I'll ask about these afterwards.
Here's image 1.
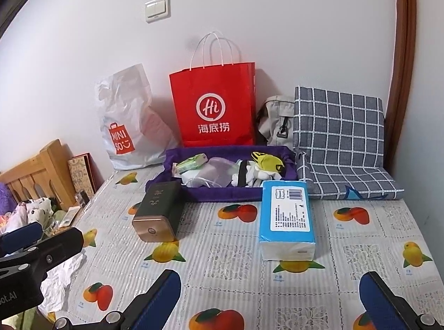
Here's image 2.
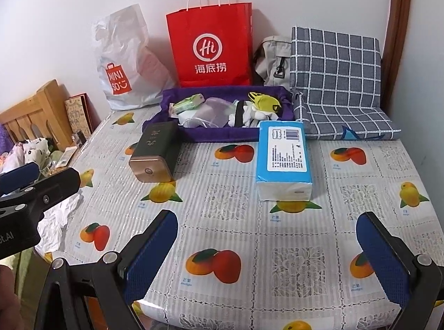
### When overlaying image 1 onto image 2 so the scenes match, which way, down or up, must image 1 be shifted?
up

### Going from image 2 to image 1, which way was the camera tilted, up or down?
up

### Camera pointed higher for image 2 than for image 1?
no

